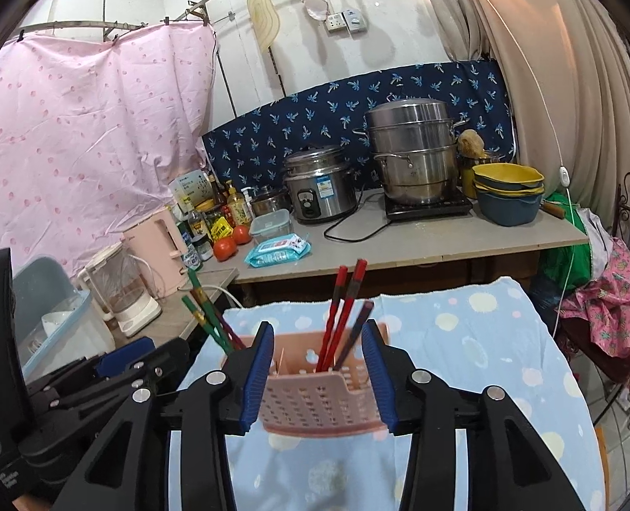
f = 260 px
### How far does pixel (153, 377) lie from the point of view of this shot in inches?
4.6 inches

### How far back from the lens is pixel (333, 125) in inches?
39.5 inches

### Could you estimate how far pixel (255, 83) is from the camera in inches?
41.9 inches

### Is pixel (139, 311) out past 9.5 inches from the camera?
yes

